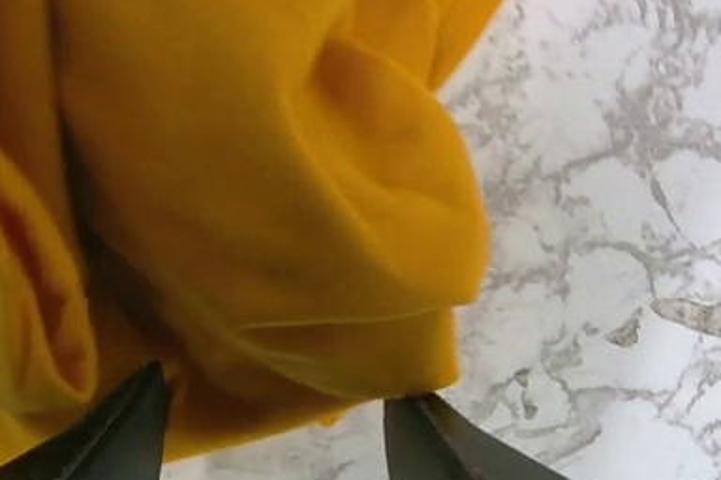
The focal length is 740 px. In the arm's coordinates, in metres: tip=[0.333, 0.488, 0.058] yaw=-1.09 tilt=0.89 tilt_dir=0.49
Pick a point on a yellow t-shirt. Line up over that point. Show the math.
Yellow t-shirt: pixel (203, 29)
Spot straight below the gripper: (272, 386)
Error right in the image ≈ -0.008 m
Error up in the image ≈ 0.057 m
Image right, in the arm's axes = (cos(yaw), sin(yaw)) = (cos(-1.09), sin(-1.09)) = (0.462, -0.887)
Image up, in the arm's axes = (-sin(yaw), cos(yaw)) = (0.887, 0.462)
Move = error right × image right + error up × image up = -0.008 × (0.462, -0.887) + 0.057 × (0.887, 0.462) = (0.047, 0.033) m
Goal = tip + move = (0.333, 0.488) + (0.047, 0.033) = (0.380, 0.521) m
Distance to move = √(0.047² + 0.033²) = 0.057 m
Already lined up (within 0.02 m)? 0.057 ≥ 0.02, so no
